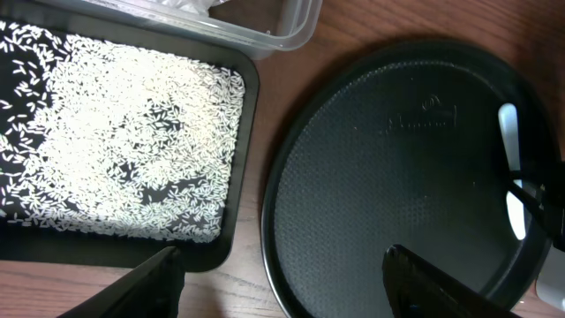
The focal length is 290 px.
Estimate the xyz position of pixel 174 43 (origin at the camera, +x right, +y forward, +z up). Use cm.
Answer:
(-9.4, 24.1, 9.8)

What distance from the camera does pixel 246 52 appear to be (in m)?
0.252

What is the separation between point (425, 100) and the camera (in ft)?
0.992

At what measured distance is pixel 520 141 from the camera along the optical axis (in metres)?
0.335

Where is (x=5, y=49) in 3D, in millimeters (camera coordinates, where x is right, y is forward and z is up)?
(-218, 222, 85)

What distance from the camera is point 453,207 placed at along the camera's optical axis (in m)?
0.330

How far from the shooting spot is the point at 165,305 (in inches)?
3.38

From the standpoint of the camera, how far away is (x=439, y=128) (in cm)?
31.1

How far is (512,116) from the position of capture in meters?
0.321

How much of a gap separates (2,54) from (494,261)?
54.3cm

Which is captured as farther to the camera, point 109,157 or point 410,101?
point 410,101

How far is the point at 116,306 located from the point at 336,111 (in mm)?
251

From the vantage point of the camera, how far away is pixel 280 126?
280mm

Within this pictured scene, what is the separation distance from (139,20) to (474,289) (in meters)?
0.462

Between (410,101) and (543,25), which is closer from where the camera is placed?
(410,101)

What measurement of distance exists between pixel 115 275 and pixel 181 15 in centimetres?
25.0

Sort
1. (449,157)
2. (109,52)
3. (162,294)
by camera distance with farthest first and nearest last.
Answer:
(449,157)
(109,52)
(162,294)

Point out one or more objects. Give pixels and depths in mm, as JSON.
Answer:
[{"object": "shallow black tray", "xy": [243, 159], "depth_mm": 271}]
